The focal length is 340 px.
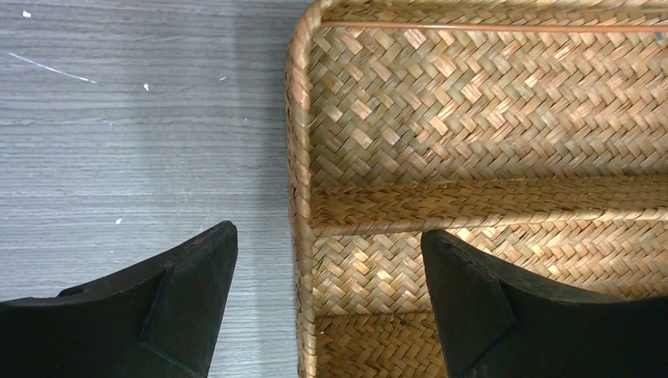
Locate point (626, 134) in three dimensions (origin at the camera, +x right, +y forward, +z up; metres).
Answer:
(0.166, 0.191, 0.032)

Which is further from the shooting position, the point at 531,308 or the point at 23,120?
the point at 23,120

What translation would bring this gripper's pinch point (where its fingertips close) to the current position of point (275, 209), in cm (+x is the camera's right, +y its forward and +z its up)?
(-3.0, 3.7, 0.8)

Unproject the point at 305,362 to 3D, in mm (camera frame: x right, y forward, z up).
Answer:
(-12, 141, -71)

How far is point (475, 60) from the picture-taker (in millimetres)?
172

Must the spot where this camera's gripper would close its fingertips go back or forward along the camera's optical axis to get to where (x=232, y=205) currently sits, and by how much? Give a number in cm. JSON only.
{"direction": "forward", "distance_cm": 3.5}

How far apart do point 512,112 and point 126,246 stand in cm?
22.2

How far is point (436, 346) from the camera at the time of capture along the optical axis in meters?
0.18

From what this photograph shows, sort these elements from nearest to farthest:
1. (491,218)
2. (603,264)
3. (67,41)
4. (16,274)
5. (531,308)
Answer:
(531,308) < (491,218) < (67,41) < (16,274) < (603,264)

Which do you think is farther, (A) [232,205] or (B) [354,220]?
(A) [232,205]

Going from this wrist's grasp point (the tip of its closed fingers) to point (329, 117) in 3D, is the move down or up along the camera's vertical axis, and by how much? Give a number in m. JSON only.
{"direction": "up", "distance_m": 0.055}

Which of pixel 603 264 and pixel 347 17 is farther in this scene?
pixel 603 264

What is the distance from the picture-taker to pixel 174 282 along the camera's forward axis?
0.09 meters

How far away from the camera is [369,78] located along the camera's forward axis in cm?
17.0

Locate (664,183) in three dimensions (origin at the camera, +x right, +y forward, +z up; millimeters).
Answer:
(177, 180, 4)

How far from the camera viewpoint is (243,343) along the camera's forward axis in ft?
0.69

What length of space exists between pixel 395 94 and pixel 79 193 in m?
0.17

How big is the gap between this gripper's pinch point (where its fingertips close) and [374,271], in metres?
0.07

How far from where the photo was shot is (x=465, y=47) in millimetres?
170

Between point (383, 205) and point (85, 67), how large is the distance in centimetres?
15.4

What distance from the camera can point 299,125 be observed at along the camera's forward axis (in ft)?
0.37

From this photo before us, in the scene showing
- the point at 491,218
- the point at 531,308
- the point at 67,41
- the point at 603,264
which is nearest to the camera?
the point at 531,308

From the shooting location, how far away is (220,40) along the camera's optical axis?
16.1 cm

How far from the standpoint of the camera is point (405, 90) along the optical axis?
0.568ft

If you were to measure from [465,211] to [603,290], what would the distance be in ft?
0.52

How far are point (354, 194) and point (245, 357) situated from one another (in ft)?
0.42

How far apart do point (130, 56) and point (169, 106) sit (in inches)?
1.10
